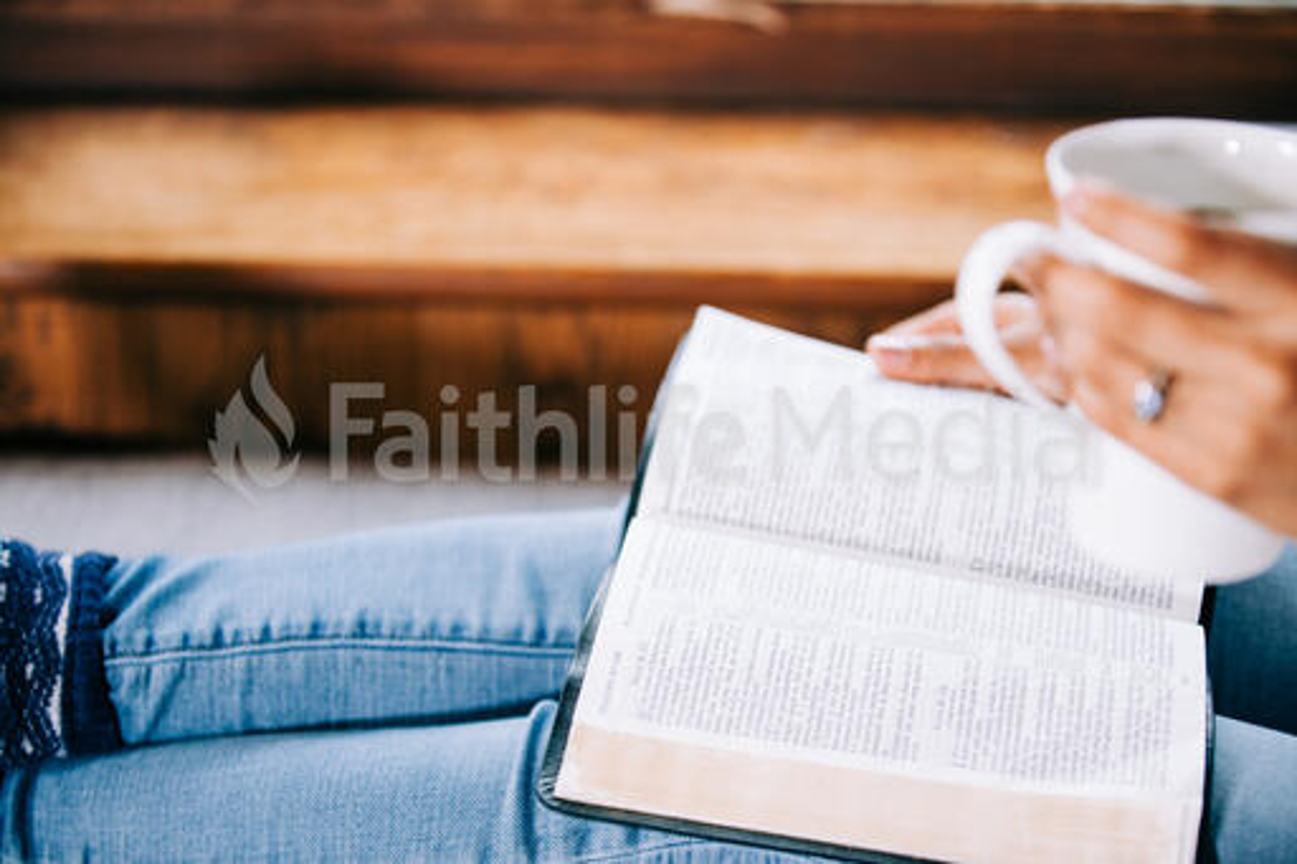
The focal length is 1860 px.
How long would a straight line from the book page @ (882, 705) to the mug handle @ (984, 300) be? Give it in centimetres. 14.9 cm
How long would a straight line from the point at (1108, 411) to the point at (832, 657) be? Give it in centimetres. 13.7 cm
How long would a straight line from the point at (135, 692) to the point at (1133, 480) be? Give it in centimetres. 35.7 cm
